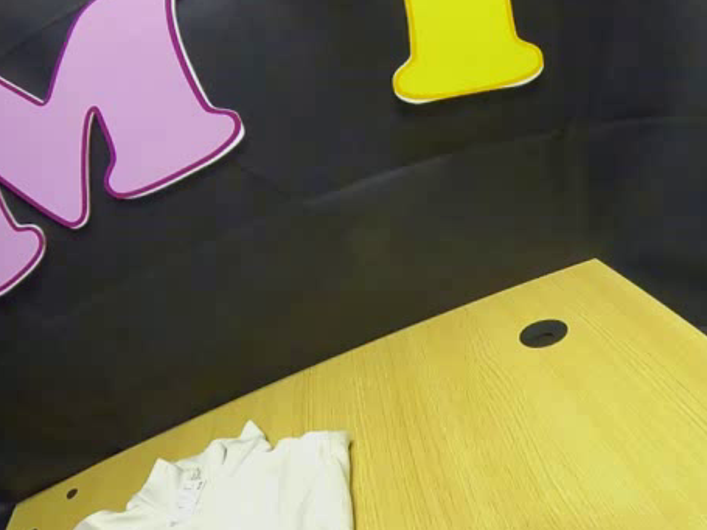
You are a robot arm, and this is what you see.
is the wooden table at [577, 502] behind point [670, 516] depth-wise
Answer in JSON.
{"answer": true}
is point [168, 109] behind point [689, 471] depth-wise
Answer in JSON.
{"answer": true}
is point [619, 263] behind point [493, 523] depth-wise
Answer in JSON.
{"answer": true}
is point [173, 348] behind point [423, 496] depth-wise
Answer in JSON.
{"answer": true}
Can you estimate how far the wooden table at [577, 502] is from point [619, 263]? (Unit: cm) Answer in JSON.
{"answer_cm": 44.7}
